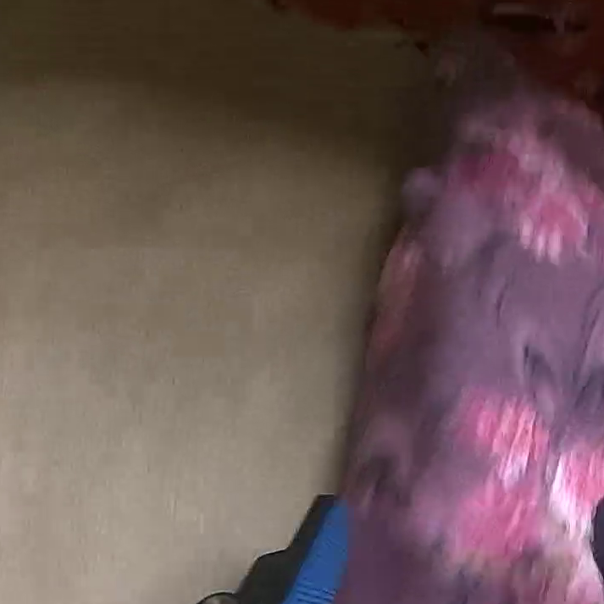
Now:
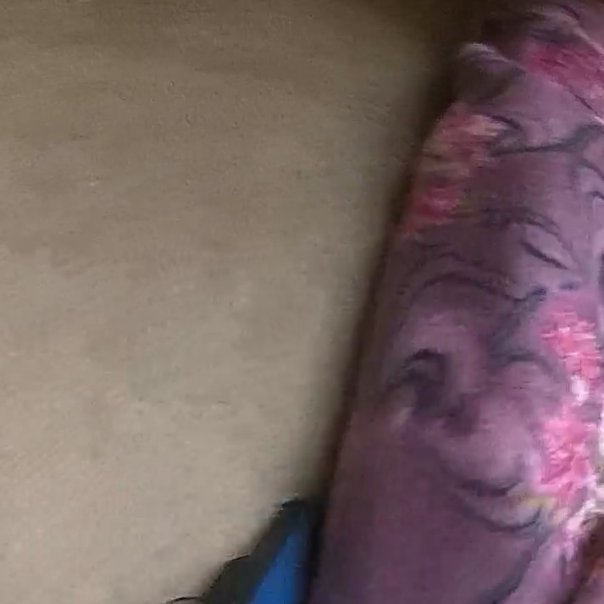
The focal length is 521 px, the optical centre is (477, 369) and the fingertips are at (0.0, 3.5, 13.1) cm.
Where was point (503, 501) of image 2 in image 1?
[433, 563]
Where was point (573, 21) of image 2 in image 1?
[489, 126]
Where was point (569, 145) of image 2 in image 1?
[476, 259]
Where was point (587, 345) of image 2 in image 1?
[522, 425]
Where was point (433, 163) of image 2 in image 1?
[382, 296]
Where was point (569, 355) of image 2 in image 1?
[498, 439]
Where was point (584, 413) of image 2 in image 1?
[525, 482]
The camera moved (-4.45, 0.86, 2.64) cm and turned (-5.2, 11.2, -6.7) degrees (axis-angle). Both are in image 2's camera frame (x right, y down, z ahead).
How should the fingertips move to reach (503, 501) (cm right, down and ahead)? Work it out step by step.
In image 1: (433, 563)
Lens distortion: small
Without the rotation = (433, 563) rotated by (5.2, -11.2, 6.7) degrees = (310, 505)
Shift in x = 310 - 503 = -193 px
Pixels from centre = 310 - 477 = -167 px
Depth = (focal length · move right - pixels from centre · move ahead) / shift = (521 · (-4.45) - (-167) · 2.64) / (-193) = (-2318.45 - (-440.88)) / (-193) = -1877.57 / (-193) = 9.7 cm
Right of the camera = (x - centre x) · depth / focal length = (503 - 477) · 9.7 / 521 = 0.5 cm
Down from the camera = (y - centre y) · depth / focal length = (501 - 369) · 9.7 / 521 = 2.5 cm
From the fingertips = (right, down, depth) - fingertips = (0.5, 2.5, 9.7) - (0.0, 3.5, 13.1) = (0.5, -1.0, -3.4) cm
Would closing now pinch that exact spot? maybe
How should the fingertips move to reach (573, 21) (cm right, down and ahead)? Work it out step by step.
In image 1: (489, 126)
Lens distortion: too large to triangulate
Estimated depth ≈ 13.3 cm
Right of the camera ≈ 3.0 cm
Down from the camera ≈ -10.8 cm
From the fingertips = (right, down, depth) - fingertips = (3.0, -10.8, 13.3) - (0.0, 3.5, 13.1) = (3.0, -14.3, 0.2) cm
Would closing now pinch that exact spot? no
